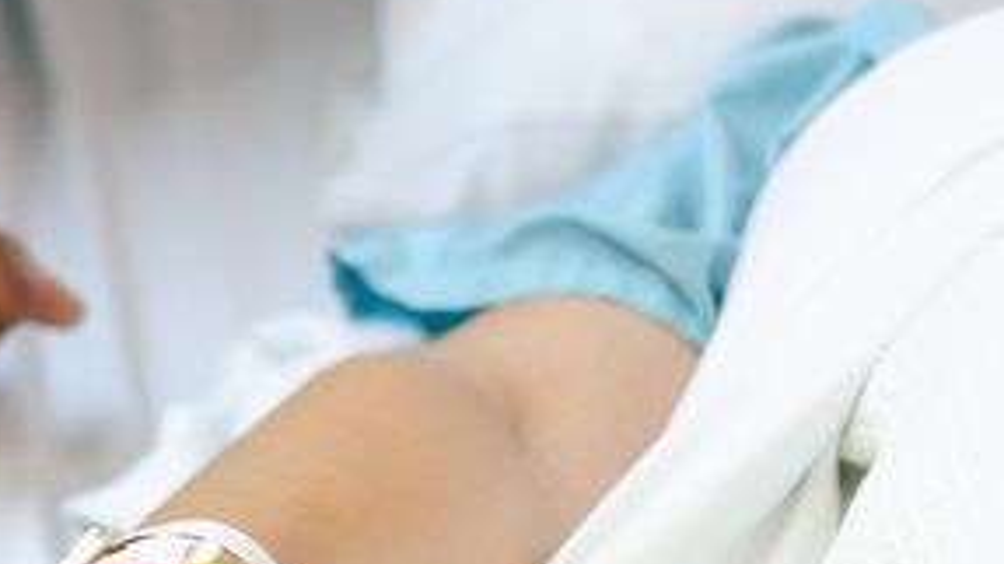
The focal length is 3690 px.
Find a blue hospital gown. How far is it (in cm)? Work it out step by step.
Position in the image: (641, 197)
Opposite edges: (369, 317), (928, 29)
Size in pixels = √((928 − 369)² + (317 − 29)²) = 629 px
True size ≈ 23.5 cm
Distance = focal length × true size ÷ size in pixels = 3690 × 23.5 ÷ 629 = 137.9 cm
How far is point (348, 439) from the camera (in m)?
1.180
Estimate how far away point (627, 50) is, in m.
1.652
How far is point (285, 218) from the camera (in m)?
1.763
